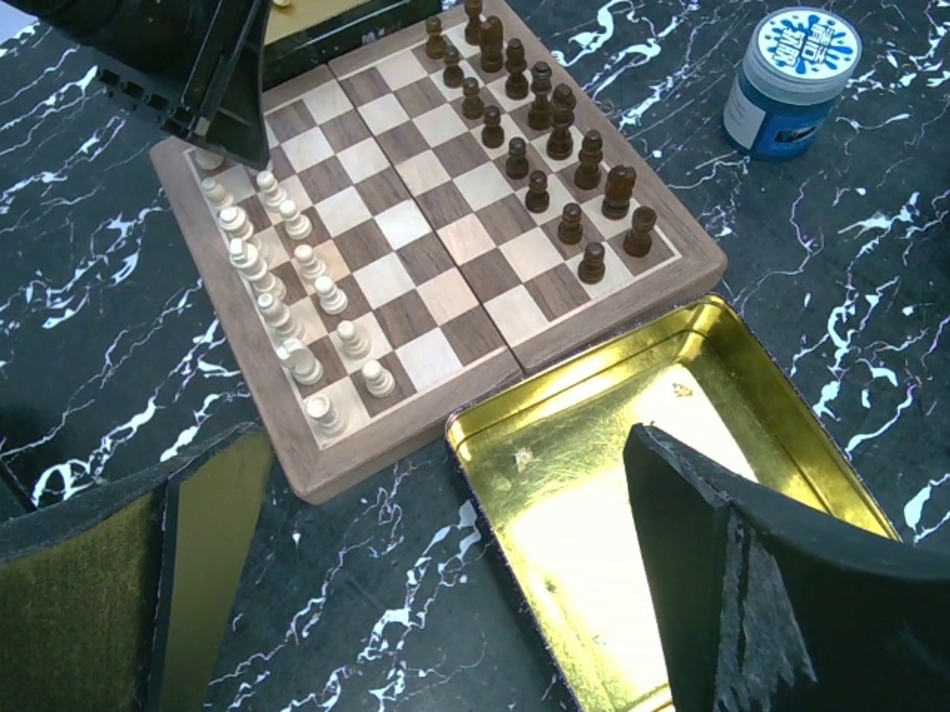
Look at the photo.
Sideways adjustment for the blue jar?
20.8 cm right.
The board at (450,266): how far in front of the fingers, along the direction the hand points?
21.8 cm.
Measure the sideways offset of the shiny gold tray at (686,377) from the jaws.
13.4 cm right.
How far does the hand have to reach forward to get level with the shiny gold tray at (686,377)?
15.2 cm.
